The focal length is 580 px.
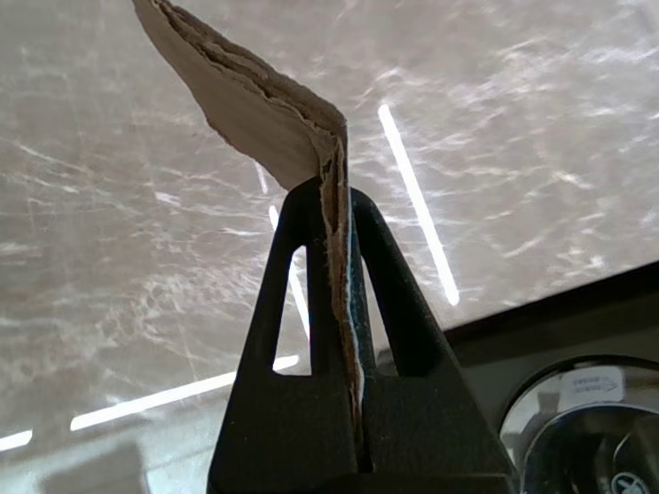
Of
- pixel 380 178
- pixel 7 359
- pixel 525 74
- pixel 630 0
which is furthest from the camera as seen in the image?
pixel 630 0

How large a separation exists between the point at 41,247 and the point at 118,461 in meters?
0.126

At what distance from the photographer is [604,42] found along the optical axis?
0.772 meters

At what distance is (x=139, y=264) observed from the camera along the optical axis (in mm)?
341

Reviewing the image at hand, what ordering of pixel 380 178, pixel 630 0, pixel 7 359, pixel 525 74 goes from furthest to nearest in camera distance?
pixel 630 0, pixel 525 74, pixel 380 178, pixel 7 359

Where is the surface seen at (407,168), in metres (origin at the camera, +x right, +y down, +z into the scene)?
(0.063, -0.066, 0.491)

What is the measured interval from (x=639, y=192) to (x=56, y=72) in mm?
606

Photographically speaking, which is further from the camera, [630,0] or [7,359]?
[630,0]

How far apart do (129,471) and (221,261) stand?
0.445 ft

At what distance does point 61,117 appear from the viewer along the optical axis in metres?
0.348

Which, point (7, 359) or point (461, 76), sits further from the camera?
point (461, 76)

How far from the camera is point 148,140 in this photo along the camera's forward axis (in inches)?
14.75

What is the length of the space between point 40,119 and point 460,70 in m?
0.405

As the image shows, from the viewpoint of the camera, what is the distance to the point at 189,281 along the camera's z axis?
35.5 centimetres

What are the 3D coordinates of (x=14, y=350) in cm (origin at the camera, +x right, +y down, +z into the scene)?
(-16.6, 5.5, 28.9)

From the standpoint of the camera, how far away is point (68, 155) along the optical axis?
34.2 centimetres

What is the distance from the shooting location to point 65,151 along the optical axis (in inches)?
13.45

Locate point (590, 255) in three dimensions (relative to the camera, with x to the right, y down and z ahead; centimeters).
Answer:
(24.8, 0.8, 57.7)

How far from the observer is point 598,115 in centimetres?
68.7

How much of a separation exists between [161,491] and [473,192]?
356 mm

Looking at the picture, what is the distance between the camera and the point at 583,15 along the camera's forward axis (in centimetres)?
77.0

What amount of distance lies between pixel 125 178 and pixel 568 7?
0.650 meters
